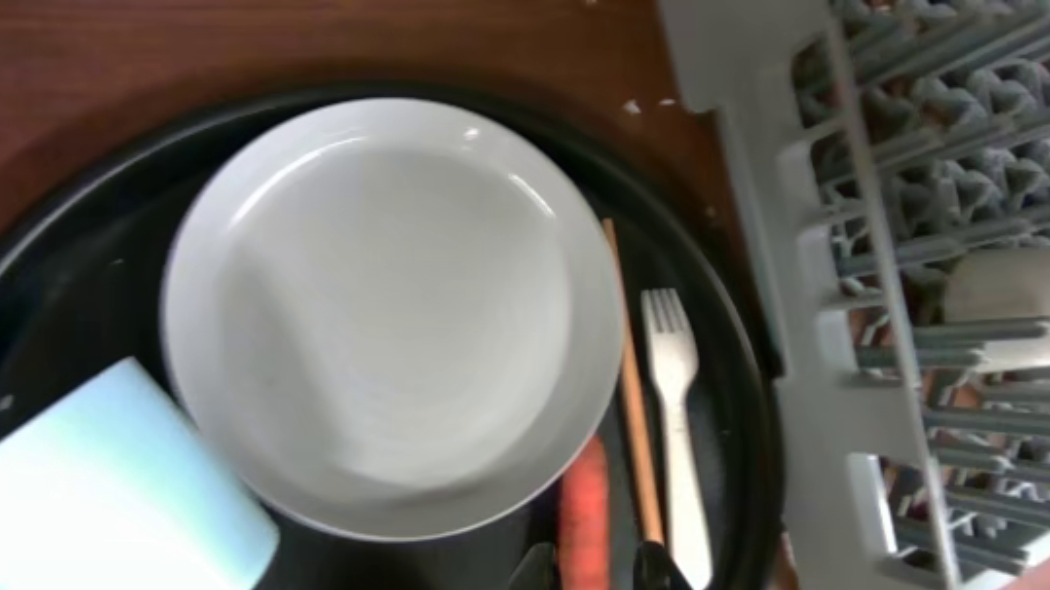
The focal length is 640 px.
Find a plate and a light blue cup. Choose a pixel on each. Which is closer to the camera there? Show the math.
Plate: pixel (392, 318), depth: about 28.1 cm
Light blue cup: pixel (127, 536), depth: about 19.1 cm
Depths: 19.1 < 28.1
Closer: light blue cup
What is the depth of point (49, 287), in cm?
23.2
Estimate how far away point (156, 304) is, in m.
0.248
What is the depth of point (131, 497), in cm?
19.2
